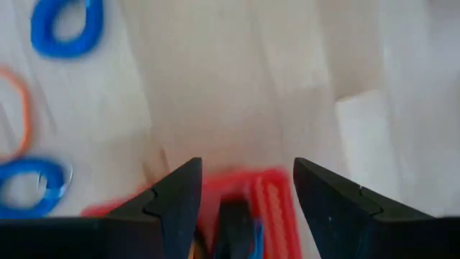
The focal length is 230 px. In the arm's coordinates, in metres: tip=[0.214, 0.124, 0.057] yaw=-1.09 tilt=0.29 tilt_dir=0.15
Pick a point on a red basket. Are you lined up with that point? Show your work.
Red basket: pixel (262, 186)
Spot straight below the gripper: (234, 144)
Error right in the image ≈ 0.022 m
Error up in the image ≈ -0.033 m
Image right, in the arm's axes = (cos(yaw), sin(yaw)) = (cos(-1.09), sin(-1.09)) = (0.462, -0.887)
Image up, in the arm's axes = (-sin(yaw), cos(yaw)) = (0.887, 0.462)
Move = error right × image right + error up × image up = 0.022 × (0.462, -0.887) + (-0.033) × (0.887, 0.462) = (-0.019, -0.035) m
Target = tip + move = (0.214, 0.124) + (-0.019, -0.035) = (0.195, 0.089) m
Length of the move = √((-0.019)² + (-0.035)²) = 0.040 m
Lined up (within 0.02 m)? 0.040 ≥ 0.02, so no
